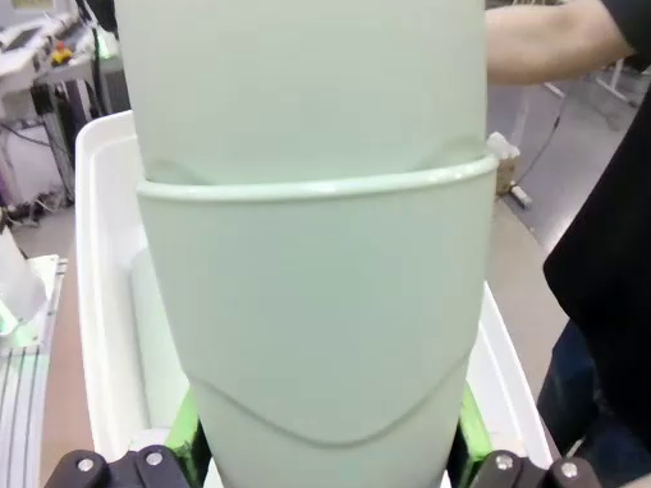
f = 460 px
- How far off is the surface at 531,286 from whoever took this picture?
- Roughly 185.0cm.
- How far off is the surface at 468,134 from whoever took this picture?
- Roughly 7.1cm.
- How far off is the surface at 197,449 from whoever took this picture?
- Roughly 10.3cm.
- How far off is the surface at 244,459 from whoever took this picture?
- Roughly 9.0cm.
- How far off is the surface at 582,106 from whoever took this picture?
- Roughly 338.1cm.
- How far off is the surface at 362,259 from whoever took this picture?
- Roughly 6.6cm.
